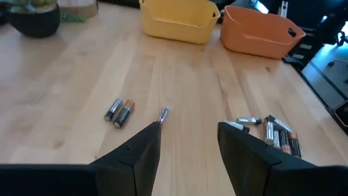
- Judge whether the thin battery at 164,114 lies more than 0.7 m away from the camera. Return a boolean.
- false
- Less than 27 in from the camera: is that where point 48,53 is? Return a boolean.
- true
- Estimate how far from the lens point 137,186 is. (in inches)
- 2.4 in
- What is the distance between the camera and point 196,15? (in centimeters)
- 53.9 cm
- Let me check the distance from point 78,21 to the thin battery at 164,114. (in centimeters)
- 37.6 cm
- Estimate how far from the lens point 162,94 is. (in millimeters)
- 323 mm
